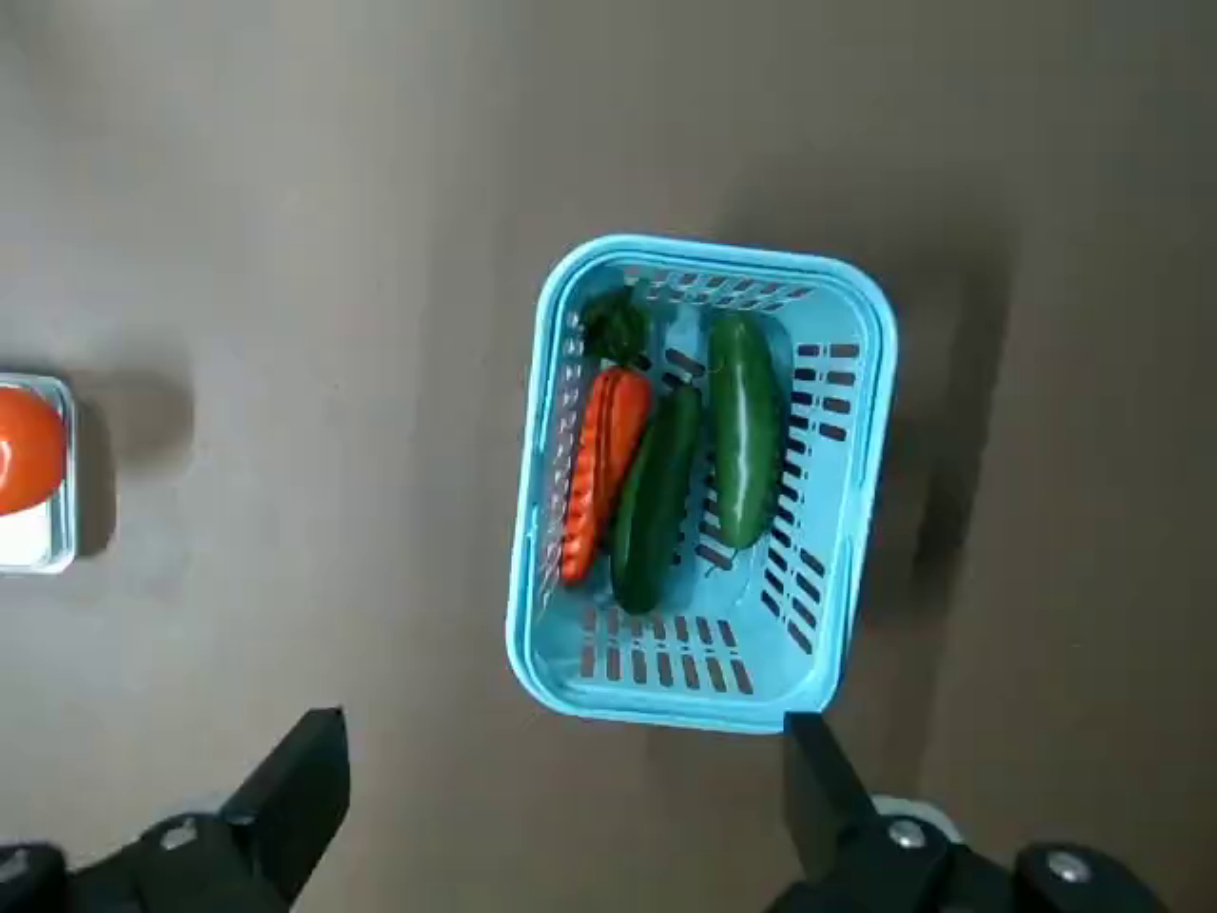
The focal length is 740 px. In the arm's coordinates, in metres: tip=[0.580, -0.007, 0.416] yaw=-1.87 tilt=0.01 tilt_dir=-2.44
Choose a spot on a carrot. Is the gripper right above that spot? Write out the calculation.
Carrot: at (603, 470)
Where the gripper would land: (597, 473)
Error right in the image ≈ 0.004 m
Error up in the image ≈ 0.002 m
Image right, in the arm's axes = (cos(yaw), sin(yaw)) = (cos(-1.87), sin(-1.87)) = (-0.295, -0.956)
Image up, in the arm's axes = (-sin(yaw), cos(yaw)) = (0.956, -0.295)
Move = error right × image right + error up × image up = 0.004 × (-0.295, -0.956) + 0.002 × (0.956, -0.295) = (0.001, -0.004) m
Target = tip + move = (0.580, -0.007) + (0.001, -0.004) = (0.581, -0.011) m
Distance to move = √(0.001² + (-0.004)²) = 0.004 m
Lined up (within 0.02 m)? 0.004 < 0.02, so yes
